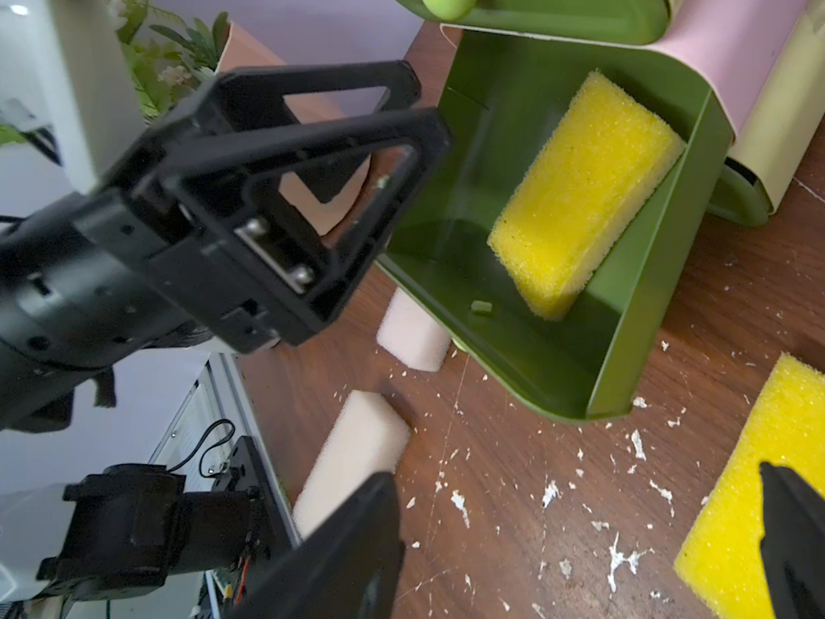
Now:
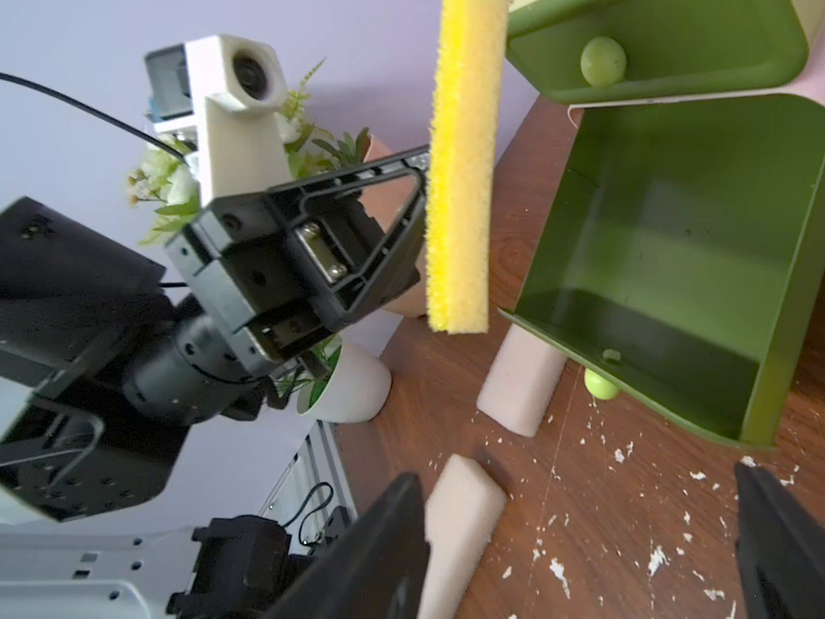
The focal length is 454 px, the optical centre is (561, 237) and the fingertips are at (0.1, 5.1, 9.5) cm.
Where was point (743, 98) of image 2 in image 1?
[614, 47]
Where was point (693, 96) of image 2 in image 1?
[562, 37]
